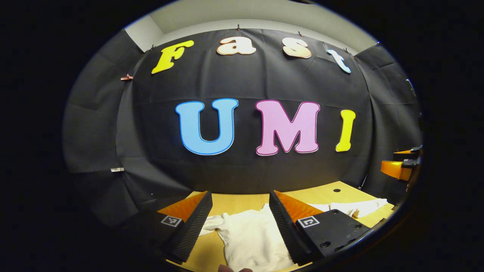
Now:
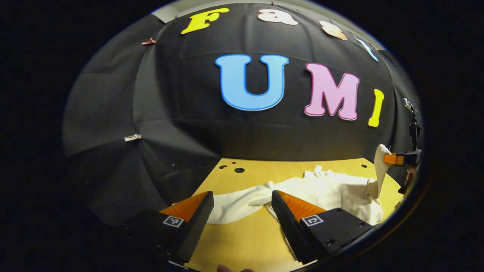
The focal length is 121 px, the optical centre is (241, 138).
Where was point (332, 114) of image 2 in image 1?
[287, 150]
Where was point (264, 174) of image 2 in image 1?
[226, 206]
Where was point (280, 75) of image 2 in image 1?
[230, 120]
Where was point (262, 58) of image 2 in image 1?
[214, 103]
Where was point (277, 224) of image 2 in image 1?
[221, 248]
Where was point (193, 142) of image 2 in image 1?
[166, 177]
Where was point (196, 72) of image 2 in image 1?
[162, 118]
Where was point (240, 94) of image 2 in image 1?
[196, 141]
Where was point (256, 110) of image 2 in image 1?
[212, 154]
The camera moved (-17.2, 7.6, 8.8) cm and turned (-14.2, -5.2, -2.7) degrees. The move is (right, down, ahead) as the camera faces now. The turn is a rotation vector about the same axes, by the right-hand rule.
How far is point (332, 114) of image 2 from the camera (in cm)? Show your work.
Match in image 1: (287, 150)
Lens distortion: too large to triangulate
Depth: about 49.7 cm
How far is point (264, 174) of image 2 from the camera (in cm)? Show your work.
Match in image 1: (226, 206)
Lens distortion: too large to triangulate
Depth: about 56.7 cm
